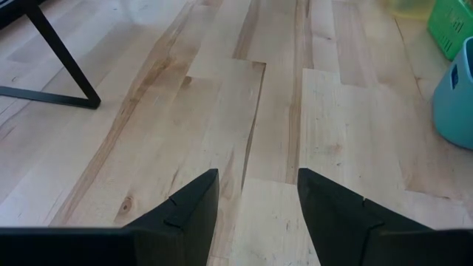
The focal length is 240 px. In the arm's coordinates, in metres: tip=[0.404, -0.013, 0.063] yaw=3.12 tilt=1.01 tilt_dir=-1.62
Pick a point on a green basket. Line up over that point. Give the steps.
Green basket: at (451, 21)
Spot straight below the gripper: (249, 229)
Error right in the image ~ 0.254 m
Error up in the image ~ 0.240 m
Image right, in the arm's axes = (cos(yaw), sin(yaw)) = (cos(3.12), sin(3.12)) = (-1.000, 0.022)
Image up, in the arm's axes = (-sin(yaw), cos(yaw)) = (-0.022, -1.000)
Move = error right * image right + error up * image up = 0.254 * (-1.000, 0.022) + 0.240 * (-0.022, -1.000) = (-0.259, -0.234) m
Target = tip + move = (0.404, -0.013) + (-0.259, -0.234) = (0.145, -0.247) m
Length of the move = sqrt((-0.259)**2 + (-0.234)**2) = 0.349 m
Already lined up (within 0.02 m)? 0.349 >= 0.02, so no
